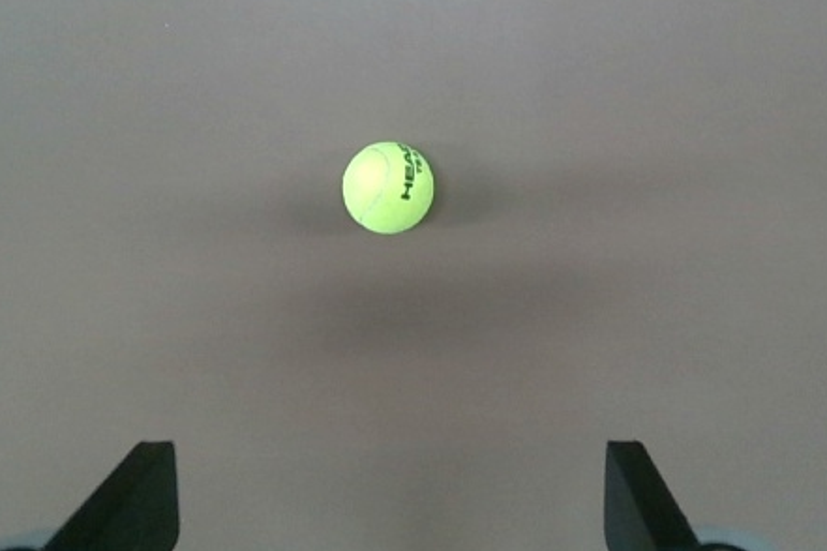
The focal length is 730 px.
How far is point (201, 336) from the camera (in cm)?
58.4
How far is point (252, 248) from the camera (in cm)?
57.0
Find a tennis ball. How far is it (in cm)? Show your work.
Pixel: (389, 178)
Edges: (344, 188), (434, 188)
Size in the image = 434 - 344 = 90 px
Actual size ~ 6.3 cm
Distance = focal length * actual size / size in the image = 730 * 6.3 / 90 = 51.1 cm
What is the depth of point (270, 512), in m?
0.61
